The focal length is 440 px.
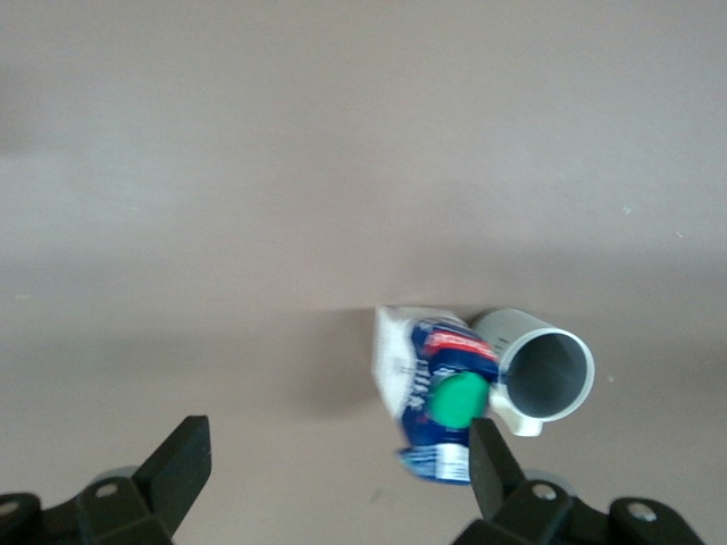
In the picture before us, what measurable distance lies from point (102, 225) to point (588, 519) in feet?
1.471

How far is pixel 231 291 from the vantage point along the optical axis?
1.427 ft

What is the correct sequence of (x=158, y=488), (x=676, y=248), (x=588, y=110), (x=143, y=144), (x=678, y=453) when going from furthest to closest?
1. (x=678, y=453)
2. (x=676, y=248)
3. (x=588, y=110)
4. (x=143, y=144)
5. (x=158, y=488)

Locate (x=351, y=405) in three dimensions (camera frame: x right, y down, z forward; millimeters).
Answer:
(-16, 136, 464)

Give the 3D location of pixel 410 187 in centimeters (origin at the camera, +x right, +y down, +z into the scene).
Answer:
(4.3, -8.8, 43.6)

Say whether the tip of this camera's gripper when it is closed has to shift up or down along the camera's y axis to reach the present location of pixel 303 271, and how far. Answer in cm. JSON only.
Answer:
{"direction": "up", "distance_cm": 6.8}

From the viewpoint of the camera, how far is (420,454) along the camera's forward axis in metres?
0.309

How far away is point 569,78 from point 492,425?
16.31 inches

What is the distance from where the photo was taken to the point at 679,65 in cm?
44.1

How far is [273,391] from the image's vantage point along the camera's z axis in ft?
1.489

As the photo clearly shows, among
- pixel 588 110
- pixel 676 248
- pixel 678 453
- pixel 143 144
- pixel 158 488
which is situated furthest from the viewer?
pixel 678 453

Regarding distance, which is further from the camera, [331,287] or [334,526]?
[334,526]

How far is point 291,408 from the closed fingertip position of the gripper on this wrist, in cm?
31.1

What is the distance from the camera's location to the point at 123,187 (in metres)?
0.411

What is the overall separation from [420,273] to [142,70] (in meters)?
0.322

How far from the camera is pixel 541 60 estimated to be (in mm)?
428

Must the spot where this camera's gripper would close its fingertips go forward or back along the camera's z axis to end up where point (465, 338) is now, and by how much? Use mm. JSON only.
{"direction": "forward", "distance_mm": 149}

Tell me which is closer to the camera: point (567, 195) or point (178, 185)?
point (178, 185)

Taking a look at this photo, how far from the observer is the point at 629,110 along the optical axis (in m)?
0.444

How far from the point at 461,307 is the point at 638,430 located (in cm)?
26.1

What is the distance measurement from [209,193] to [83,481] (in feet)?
1.070

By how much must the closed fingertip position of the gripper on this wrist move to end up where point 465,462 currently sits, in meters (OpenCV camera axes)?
(0.079, 0.067, 0.141)

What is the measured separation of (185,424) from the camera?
14.2cm

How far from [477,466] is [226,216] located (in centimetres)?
35.4

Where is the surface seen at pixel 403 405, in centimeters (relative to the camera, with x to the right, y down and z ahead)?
(2.9, 10.1, 34.5)

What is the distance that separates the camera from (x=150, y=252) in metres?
0.423

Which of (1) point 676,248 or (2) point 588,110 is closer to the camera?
(2) point 588,110
